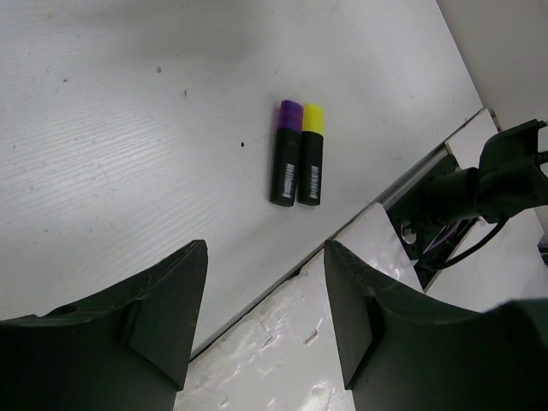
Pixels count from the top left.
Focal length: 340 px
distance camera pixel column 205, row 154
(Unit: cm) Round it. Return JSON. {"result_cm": 29}
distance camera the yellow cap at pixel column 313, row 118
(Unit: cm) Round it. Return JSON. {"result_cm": 34}
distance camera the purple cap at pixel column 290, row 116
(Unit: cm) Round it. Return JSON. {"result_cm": 33}
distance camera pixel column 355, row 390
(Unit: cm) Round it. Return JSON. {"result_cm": 9}
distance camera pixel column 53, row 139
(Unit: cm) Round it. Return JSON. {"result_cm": 22}
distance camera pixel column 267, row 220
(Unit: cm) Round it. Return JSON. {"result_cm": 31}
